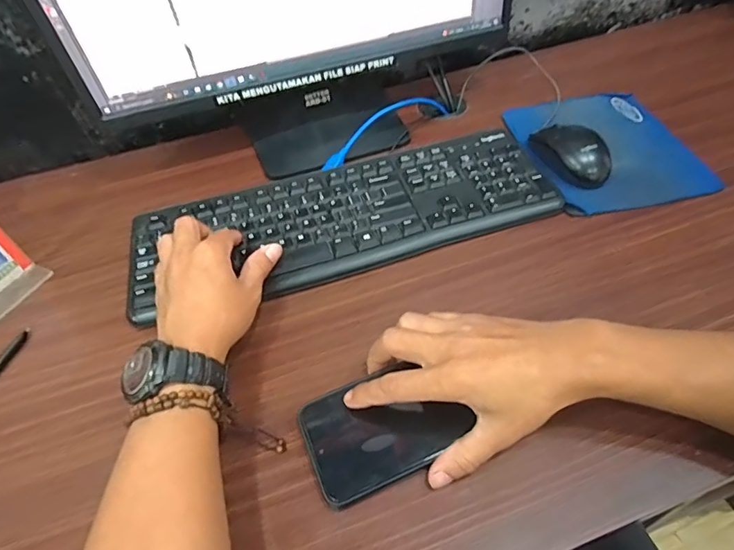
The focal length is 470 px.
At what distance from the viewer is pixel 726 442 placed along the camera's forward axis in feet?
1.033

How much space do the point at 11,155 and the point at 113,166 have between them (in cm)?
14.6

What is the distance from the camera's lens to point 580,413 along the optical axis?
34.2 centimetres

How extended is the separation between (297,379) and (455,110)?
1.408ft

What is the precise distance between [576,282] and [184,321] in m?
0.336

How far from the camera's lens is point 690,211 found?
1.544 feet

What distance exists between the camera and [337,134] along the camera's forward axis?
623 mm

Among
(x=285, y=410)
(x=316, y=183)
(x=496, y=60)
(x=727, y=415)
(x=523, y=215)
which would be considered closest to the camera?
(x=727, y=415)

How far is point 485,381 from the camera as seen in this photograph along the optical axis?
0.299m

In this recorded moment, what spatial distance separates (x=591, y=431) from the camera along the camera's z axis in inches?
13.23

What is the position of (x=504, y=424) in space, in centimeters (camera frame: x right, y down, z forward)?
(9.0, 9.9, 30.5)

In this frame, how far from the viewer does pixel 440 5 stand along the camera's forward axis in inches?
21.37

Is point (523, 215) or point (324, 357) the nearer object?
point (324, 357)

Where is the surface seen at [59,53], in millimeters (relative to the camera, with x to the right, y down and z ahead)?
(-299, -215, 464)

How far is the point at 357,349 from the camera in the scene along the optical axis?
0.401 m

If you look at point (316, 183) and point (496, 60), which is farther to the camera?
point (496, 60)

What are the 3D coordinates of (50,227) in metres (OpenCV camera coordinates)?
(-0.356, -0.054, 0.538)

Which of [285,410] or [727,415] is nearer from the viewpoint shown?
[727,415]

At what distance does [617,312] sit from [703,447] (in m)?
0.125

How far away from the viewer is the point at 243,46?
0.516 metres

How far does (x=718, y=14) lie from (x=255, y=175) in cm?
81.2

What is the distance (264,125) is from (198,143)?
0.303ft

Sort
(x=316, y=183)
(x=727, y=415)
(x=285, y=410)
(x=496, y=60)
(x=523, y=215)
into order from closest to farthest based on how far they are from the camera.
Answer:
(x=727, y=415)
(x=285, y=410)
(x=523, y=215)
(x=316, y=183)
(x=496, y=60)
